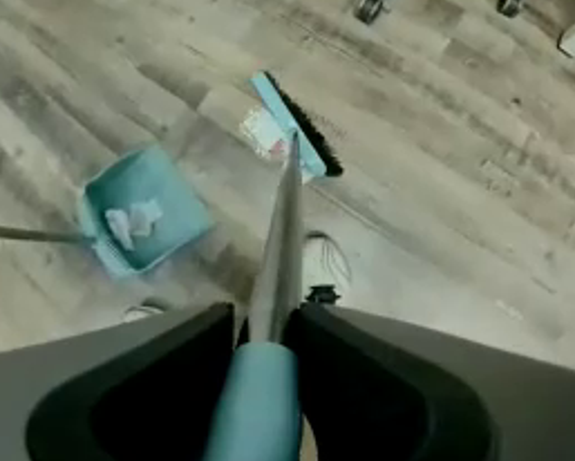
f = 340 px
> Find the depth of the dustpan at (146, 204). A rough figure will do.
28 in
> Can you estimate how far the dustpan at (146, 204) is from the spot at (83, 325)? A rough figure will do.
13 in
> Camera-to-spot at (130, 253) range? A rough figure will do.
28 in
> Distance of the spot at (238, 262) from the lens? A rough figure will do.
29 in
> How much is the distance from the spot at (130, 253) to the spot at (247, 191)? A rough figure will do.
12 in
